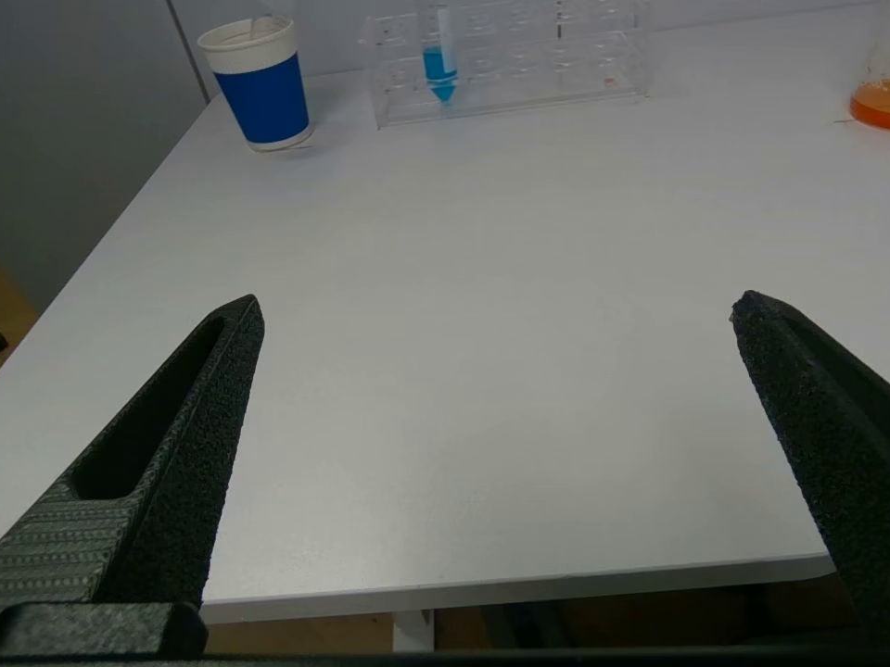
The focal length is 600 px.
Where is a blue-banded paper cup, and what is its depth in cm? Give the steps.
Position in the image: (252, 61)
Edge pixels: (223, 91), (302, 77)
Size in pixels = √((302 − 223)² + (91 − 77)²) = 80 px
Actual size ≈ 6.3 cm
Depth = focal length × actual size / size in pixels = 600 × 6.3 / 80 = 47.2 cm
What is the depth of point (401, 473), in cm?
25.6
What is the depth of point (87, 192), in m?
0.84
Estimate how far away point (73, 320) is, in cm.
36.8
